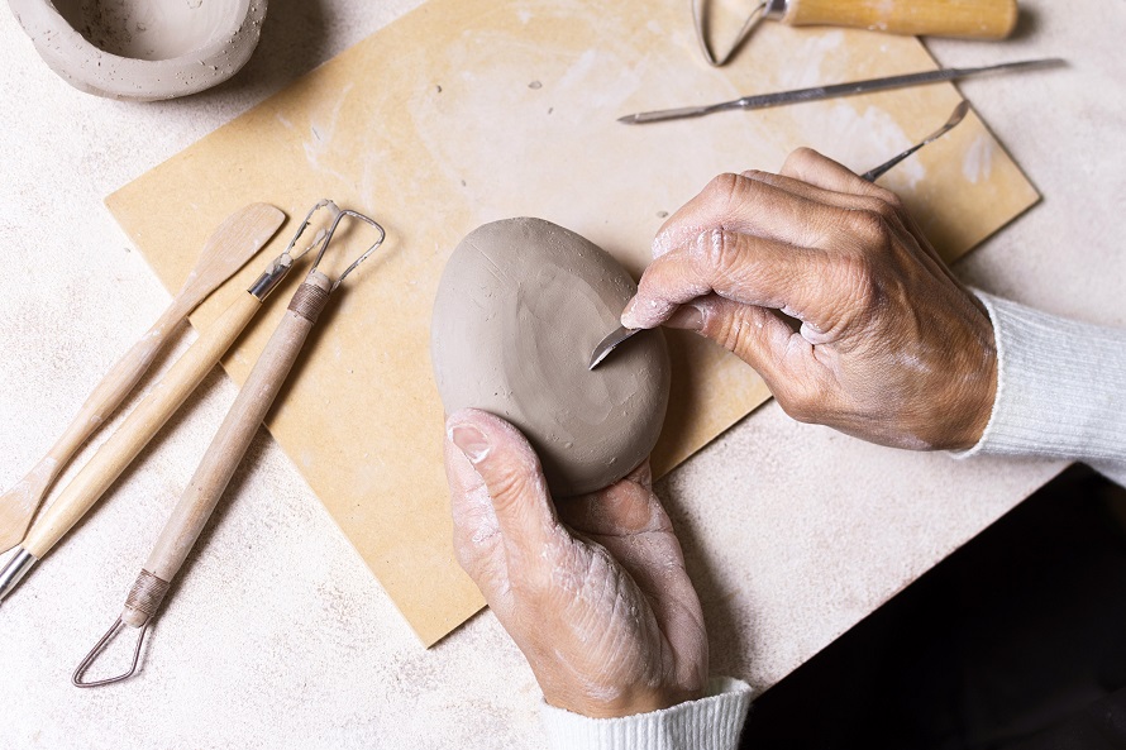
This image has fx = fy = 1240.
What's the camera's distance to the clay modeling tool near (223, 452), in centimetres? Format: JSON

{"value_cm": 43.4}

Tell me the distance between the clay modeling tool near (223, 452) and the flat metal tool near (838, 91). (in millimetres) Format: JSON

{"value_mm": 271}

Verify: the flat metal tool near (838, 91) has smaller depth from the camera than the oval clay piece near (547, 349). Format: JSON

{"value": false}

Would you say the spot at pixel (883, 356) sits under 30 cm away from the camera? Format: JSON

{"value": false}

